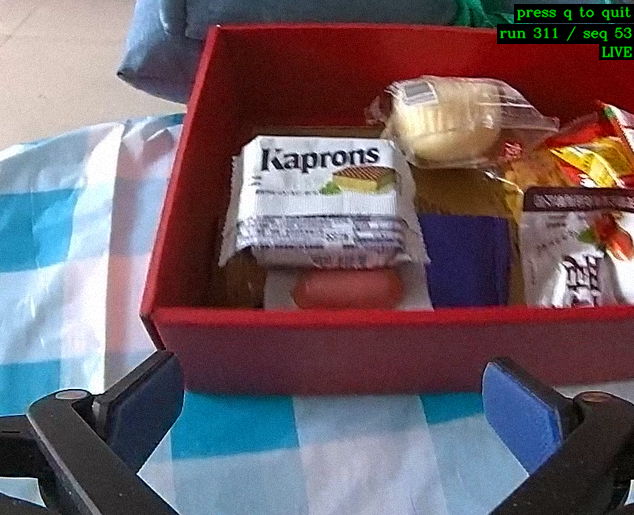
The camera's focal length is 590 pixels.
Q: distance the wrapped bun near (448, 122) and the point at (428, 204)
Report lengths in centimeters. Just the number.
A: 5
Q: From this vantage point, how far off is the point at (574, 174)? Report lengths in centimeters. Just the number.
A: 27
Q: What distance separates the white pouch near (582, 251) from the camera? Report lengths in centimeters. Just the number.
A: 24
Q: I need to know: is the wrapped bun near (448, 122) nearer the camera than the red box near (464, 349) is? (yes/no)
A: no
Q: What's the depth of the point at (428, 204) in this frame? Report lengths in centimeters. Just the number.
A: 32
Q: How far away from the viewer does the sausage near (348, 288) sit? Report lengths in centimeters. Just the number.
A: 24
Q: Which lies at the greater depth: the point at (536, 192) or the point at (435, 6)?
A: point at (435, 6)
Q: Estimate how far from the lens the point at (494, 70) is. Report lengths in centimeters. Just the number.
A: 32
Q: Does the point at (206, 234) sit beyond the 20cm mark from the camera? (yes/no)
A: yes
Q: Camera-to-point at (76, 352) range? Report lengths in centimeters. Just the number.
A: 27
